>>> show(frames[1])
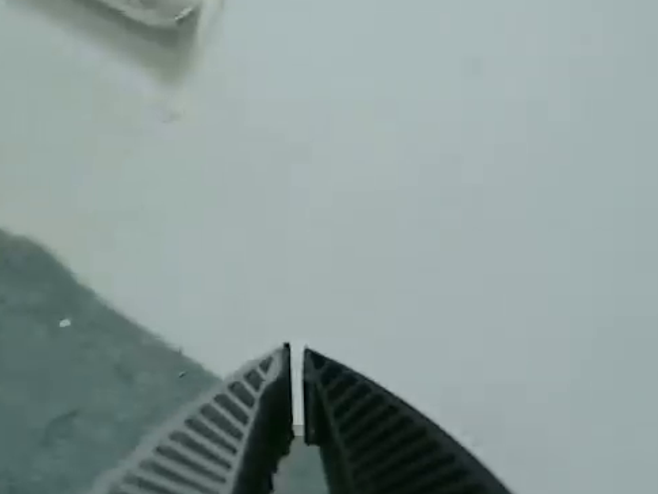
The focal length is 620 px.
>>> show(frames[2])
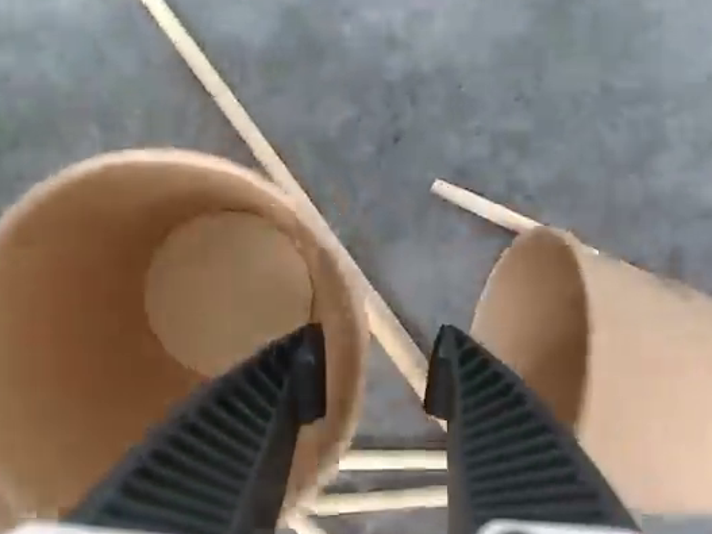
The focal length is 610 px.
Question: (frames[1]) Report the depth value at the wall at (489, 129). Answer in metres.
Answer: 0.342 meters

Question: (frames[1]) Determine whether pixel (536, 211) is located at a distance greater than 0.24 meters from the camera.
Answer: yes

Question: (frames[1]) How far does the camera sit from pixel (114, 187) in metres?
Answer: 0.427 meters

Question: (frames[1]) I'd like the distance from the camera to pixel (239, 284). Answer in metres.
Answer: 0.425 meters

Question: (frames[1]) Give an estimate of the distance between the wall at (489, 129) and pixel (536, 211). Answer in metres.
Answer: 0.055 meters

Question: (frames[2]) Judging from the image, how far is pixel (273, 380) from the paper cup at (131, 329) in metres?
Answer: 0.086 meters

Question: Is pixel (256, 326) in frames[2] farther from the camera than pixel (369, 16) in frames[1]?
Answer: no

